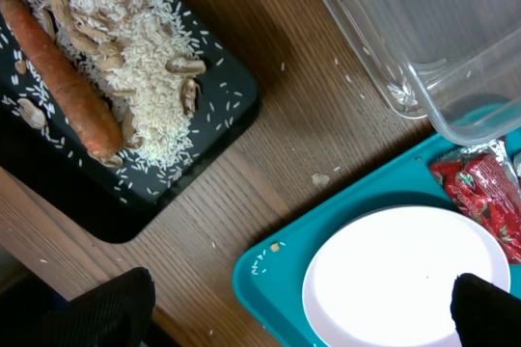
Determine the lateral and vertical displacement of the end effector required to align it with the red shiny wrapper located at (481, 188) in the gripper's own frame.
In the end effector's frame, pointing the fingers straight at the red shiny wrapper located at (481, 188) calls for a shift of 13.6cm right and 4.2cm down.
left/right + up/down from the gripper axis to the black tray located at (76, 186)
Aligning the claw with the black tray located at (76, 186) in the tool frame takes 19.5cm left and 5.5cm down.
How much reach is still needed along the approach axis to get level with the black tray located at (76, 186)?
Close to 16.4cm.
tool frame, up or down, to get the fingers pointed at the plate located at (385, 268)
In the gripper's own frame, the vertical direction toward the plate located at (385, 268) is down.
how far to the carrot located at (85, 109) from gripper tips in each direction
15.7cm left, 1.6cm up and 15.0cm forward, relative to the hand.
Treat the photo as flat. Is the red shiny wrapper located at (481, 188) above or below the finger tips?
The red shiny wrapper located at (481, 188) appears above the finger tips in the photo.
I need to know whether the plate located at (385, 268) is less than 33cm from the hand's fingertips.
yes
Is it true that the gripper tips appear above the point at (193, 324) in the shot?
Yes.
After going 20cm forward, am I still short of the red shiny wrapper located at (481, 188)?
no
